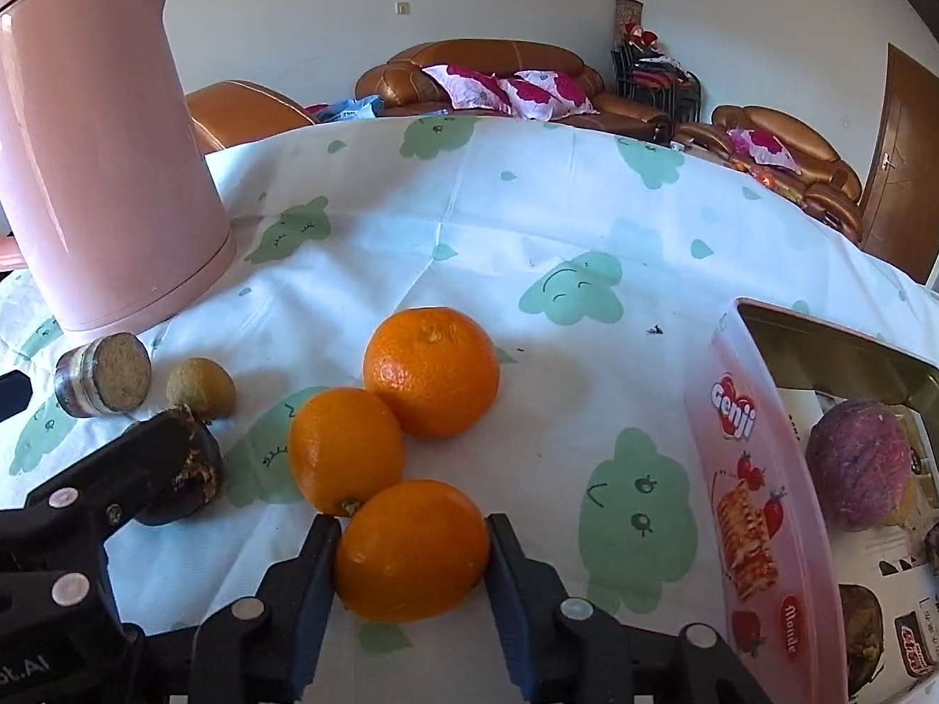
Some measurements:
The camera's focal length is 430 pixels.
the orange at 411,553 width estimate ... 36 mm
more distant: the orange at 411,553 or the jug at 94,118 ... the jug
